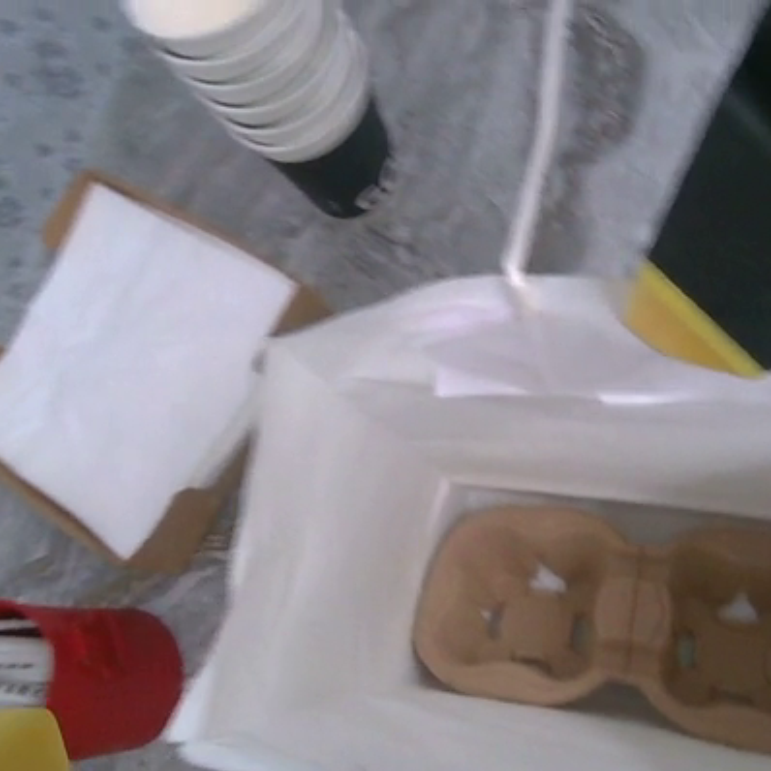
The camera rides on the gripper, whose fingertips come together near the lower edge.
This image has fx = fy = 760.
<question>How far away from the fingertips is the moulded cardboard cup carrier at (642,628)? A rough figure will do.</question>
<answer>30 cm</answer>
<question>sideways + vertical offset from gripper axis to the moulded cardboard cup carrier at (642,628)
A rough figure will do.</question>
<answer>10 cm to the right, 16 cm down</answer>
